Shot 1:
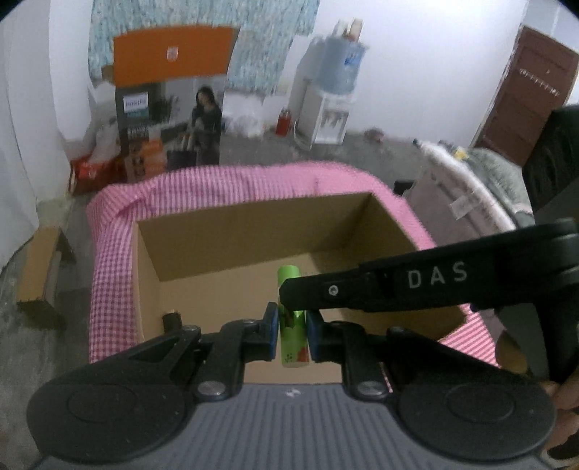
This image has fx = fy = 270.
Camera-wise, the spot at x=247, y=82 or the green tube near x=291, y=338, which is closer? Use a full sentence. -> Looking at the spot at x=247, y=82 and the green tube near x=291, y=338, what sits nearer the lens is the green tube near x=291, y=338.
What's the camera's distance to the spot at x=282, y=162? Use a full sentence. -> From the lens, the spot at x=282, y=162 is about 149.7 centimetres away.
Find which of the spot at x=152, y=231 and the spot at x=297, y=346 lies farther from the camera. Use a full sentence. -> Between the spot at x=152, y=231 and the spot at x=297, y=346, the one lying at greater depth is the spot at x=152, y=231.
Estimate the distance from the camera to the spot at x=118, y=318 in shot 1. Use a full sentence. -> From where the picture was taken, the spot at x=118, y=318 in shot 1 is about 27.7 centimetres away.
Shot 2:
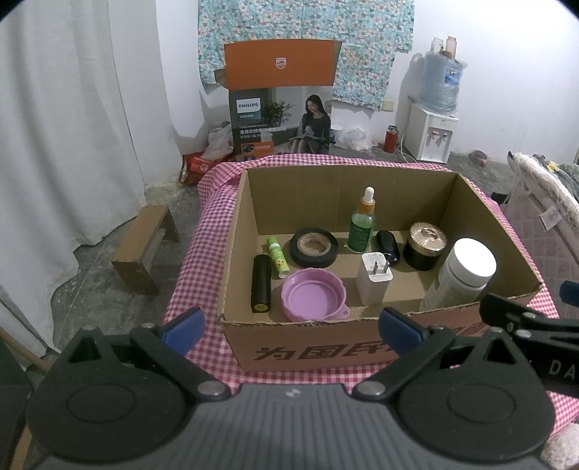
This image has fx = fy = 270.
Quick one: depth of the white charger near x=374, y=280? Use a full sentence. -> Measured from the camera, the white charger near x=374, y=280 is 28.2 centimetres away.
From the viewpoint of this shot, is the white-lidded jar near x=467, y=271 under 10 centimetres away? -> nope
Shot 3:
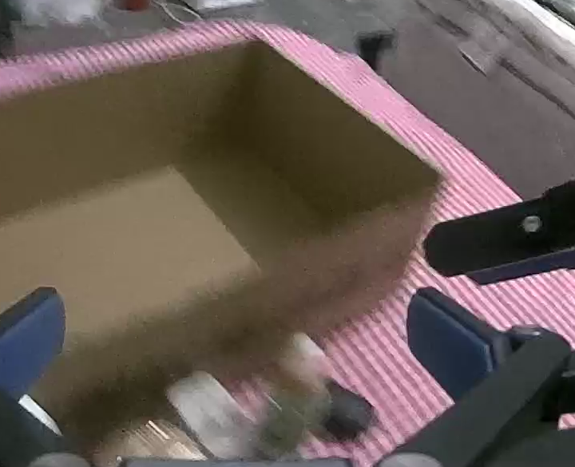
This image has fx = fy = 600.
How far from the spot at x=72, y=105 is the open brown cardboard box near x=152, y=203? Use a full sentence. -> The spot at x=72, y=105 lies at a distance from the open brown cardboard box near x=152, y=203 of about 10.7 centimetres.
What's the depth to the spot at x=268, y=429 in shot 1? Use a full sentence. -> The camera is separated from the spot at x=268, y=429 in shot 1 by 4.7 centimetres.
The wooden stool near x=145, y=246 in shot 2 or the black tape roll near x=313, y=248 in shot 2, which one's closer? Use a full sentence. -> Comparing the black tape roll near x=313, y=248 in shot 2 with the wooden stool near x=145, y=246 in shot 2, the nearer to the camera is the black tape roll.
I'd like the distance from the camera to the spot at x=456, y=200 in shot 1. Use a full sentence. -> The distance between the lens and the spot at x=456, y=200 in shot 1 is 65.3 centimetres.
